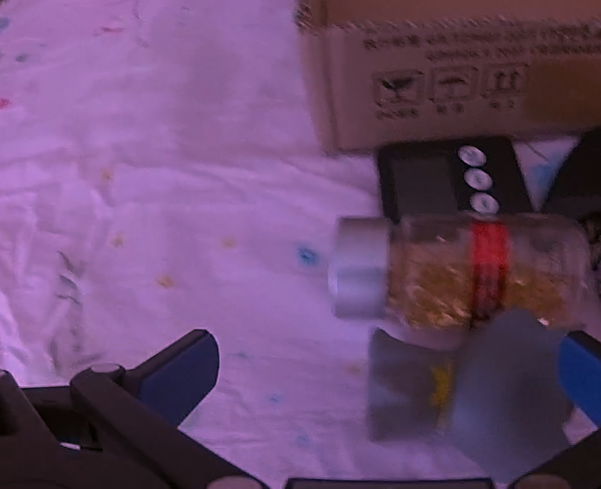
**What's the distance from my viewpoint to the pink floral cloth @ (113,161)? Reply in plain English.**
Roughly 10.6 inches from the viewpoint.

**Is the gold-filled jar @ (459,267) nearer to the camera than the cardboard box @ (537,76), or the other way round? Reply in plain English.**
The gold-filled jar sits closer.

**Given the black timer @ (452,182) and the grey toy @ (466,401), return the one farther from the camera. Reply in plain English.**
The black timer is the more distant one.

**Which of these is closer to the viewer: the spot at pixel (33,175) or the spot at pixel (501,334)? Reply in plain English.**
Looks like the spot at pixel (501,334).

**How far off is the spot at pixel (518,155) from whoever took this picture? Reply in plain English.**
It's roughly 9.6 inches from the lens.

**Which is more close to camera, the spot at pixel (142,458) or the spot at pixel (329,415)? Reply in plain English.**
That's the spot at pixel (142,458).

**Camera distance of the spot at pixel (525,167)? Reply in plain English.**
Maybe 9.4 inches.

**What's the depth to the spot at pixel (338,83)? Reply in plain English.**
Close to 8.4 inches.

